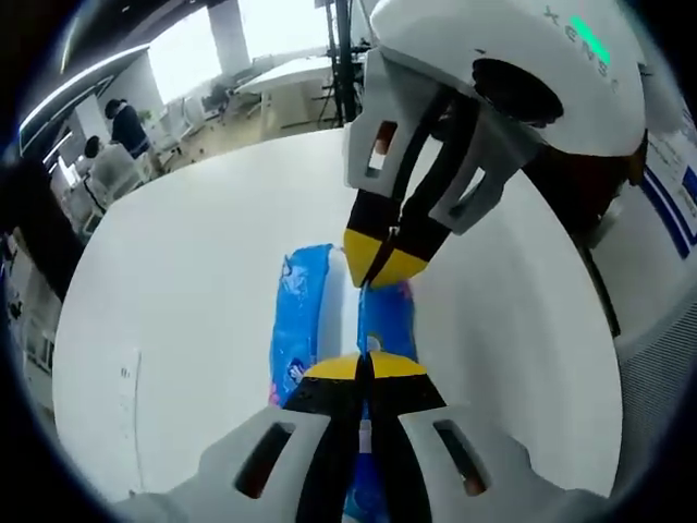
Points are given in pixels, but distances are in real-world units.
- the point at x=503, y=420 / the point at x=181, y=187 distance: 60cm.
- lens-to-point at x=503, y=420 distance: 12cm.
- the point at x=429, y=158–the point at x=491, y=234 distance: 16cm.
